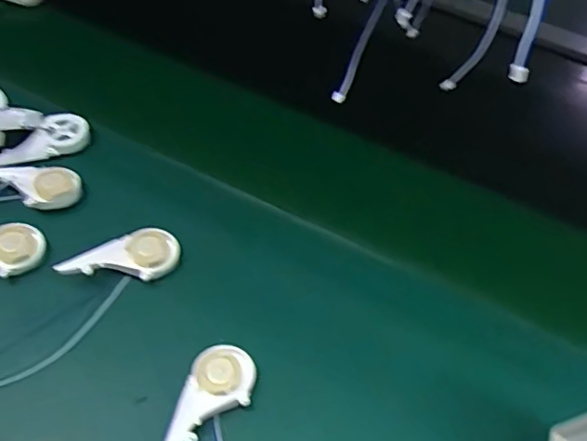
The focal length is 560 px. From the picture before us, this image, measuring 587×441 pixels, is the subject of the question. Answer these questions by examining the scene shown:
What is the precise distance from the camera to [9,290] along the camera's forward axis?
0.47 metres

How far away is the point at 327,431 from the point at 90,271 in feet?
0.78

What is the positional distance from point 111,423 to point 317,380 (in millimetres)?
170

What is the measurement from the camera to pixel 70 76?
75.3 cm

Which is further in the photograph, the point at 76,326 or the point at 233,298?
the point at 233,298

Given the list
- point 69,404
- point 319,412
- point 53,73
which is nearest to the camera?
point 69,404

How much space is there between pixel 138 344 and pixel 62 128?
0.23m

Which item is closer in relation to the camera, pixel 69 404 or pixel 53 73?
pixel 69 404

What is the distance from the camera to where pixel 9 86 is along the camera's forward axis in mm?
601

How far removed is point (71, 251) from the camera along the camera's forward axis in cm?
47.5

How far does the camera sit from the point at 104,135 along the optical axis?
0.57 m

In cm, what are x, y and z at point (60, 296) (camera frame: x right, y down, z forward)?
(-18.9, 6.2, 46.3)

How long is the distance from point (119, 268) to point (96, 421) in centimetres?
12.0

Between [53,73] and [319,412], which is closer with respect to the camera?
[319,412]

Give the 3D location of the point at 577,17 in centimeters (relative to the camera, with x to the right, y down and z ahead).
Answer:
(58.4, -41.7, 114.3)

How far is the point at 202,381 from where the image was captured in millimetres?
426

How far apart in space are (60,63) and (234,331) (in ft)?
1.52

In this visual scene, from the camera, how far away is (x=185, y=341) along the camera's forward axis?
474 mm

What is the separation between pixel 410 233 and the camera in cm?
66.4

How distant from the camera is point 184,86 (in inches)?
30.30

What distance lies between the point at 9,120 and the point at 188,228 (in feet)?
0.64

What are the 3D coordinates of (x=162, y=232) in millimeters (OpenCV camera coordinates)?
(-115, 10, 499)

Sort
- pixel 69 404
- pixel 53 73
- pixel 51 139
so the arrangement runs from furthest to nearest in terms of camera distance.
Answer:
pixel 53 73 → pixel 51 139 → pixel 69 404
